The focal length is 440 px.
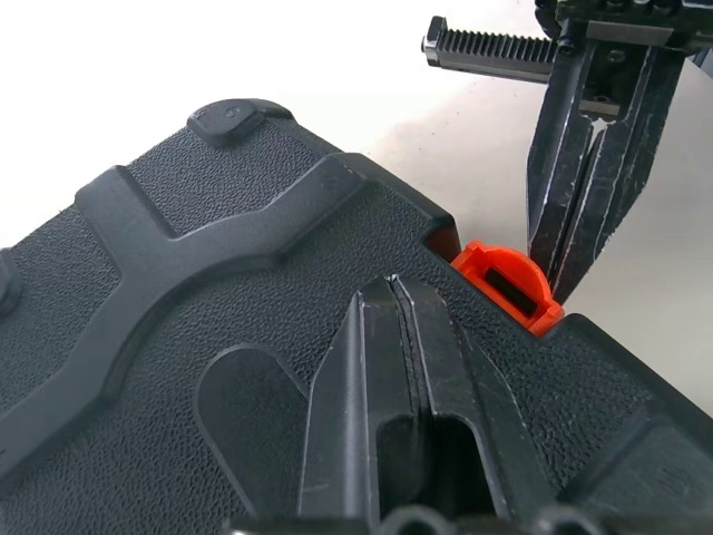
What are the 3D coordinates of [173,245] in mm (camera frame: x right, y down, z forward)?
(-54, -7, 130)

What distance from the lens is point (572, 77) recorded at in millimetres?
117

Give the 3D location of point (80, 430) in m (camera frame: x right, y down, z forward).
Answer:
(-0.068, 0.040, 0.108)

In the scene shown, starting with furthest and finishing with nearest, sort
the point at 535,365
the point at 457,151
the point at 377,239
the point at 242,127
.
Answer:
the point at 457,151, the point at 242,127, the point at 377,239, the point at 535,365

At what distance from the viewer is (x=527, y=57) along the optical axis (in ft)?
0.459

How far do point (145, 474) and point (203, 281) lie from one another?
4.9cm

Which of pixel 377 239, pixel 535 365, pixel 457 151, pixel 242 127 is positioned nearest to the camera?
pixel 535 365

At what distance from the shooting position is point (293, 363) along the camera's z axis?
0.345 feet

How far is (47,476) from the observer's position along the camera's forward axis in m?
0.104

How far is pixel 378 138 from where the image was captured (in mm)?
207

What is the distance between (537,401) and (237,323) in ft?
0.240

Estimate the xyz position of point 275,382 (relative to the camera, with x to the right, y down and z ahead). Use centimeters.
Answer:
(-1.8, 2.6, 10.3)

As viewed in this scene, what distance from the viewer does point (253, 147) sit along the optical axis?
148 mm

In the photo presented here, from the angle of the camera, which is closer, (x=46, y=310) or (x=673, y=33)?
(x=673, y=33)

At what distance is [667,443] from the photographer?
84 mm

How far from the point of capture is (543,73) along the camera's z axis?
0.139m

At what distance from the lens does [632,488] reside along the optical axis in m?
0.081

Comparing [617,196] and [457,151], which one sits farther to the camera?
[457,151]

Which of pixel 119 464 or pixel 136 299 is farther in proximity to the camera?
pixel 136 299

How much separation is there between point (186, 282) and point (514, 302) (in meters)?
0.087

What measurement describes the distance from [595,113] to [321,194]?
83mm

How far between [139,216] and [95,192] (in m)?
0.026

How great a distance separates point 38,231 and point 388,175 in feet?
0.412
